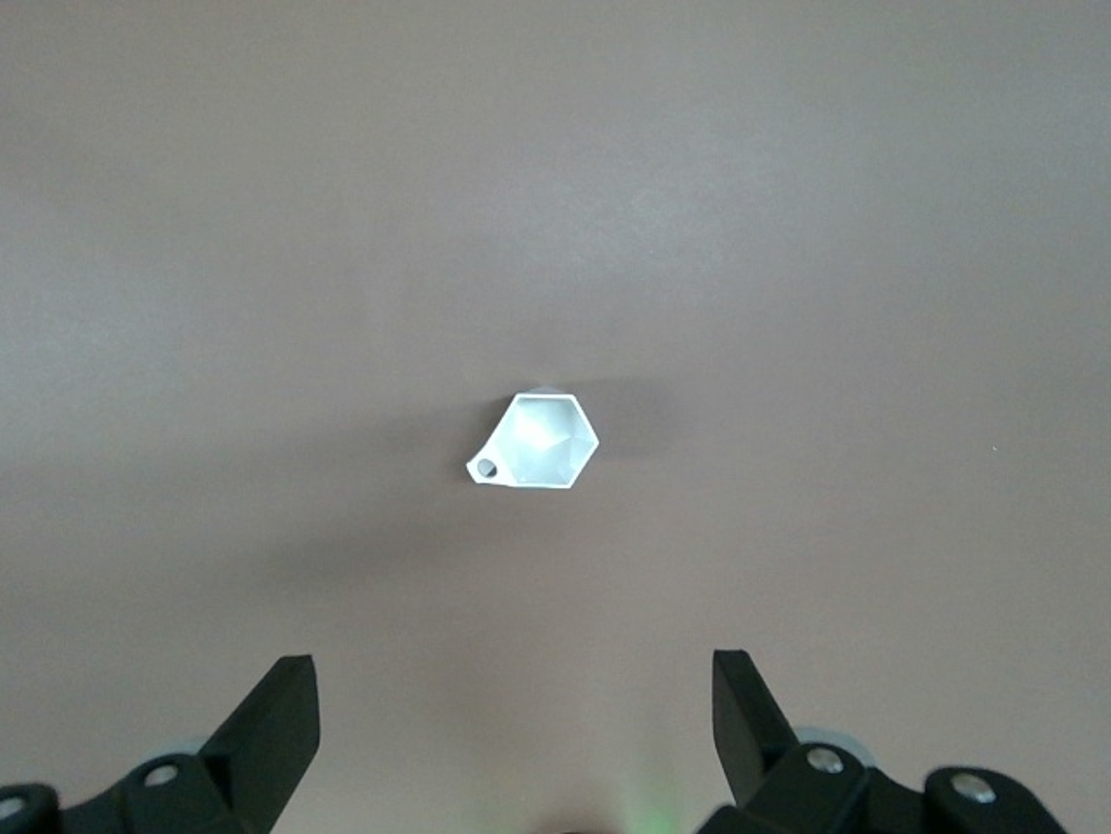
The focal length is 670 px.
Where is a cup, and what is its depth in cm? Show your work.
Position in the image: (540, 443)
Edge pixels: (486, 441), (598, 441)
Size in pixels = 598 - 486 = 112 px
Real size ~ 9.4 cm
Distance from the camera = focal length * real size / size in pixels = 670 * 9.4 / 112 = 56.2 cm
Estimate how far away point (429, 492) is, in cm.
64.3
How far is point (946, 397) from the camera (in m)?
0.63
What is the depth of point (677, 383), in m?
0.62
